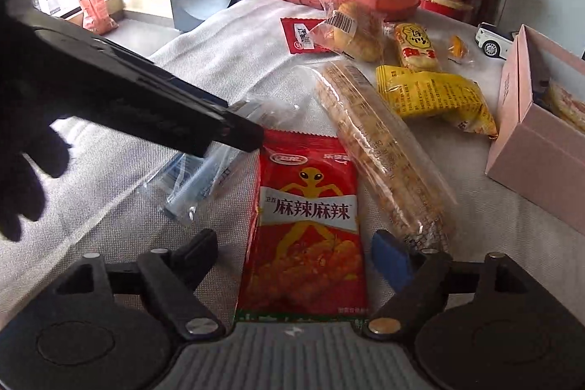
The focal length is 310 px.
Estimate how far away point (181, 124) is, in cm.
11.8
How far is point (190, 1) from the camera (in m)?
1.38
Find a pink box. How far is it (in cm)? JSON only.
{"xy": [539, 157], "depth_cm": 15.3}
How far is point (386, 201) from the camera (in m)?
0.16
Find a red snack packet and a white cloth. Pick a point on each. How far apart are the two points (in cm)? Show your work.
Red snack packet: pixel (304, 272), depth ~ 14.0 cm
White cloth: pixel (235, 54), depth ~ 28.8 cm
Offset in the image plane ~ 17.0 cm
Depth offset = 28.8 - 14.0 = 14.8 cm
Total distance = sqrt(offset in the image plane**2 + depth offset**2) = sqrt(17.0**2 + 14.8**2) = 22.5 cm
